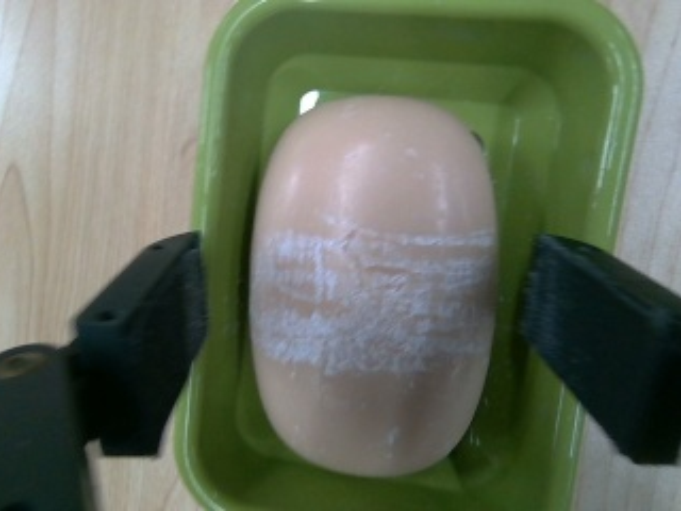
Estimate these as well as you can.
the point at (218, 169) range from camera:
10 cm
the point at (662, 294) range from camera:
7 cm
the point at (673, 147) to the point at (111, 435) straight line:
14 cm
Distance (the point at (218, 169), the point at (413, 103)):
4 cm
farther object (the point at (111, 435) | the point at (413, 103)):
the point at (413, 103)
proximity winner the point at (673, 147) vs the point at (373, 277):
the point at (373, 277)
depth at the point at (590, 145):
10 cm
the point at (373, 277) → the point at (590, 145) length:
6 cm
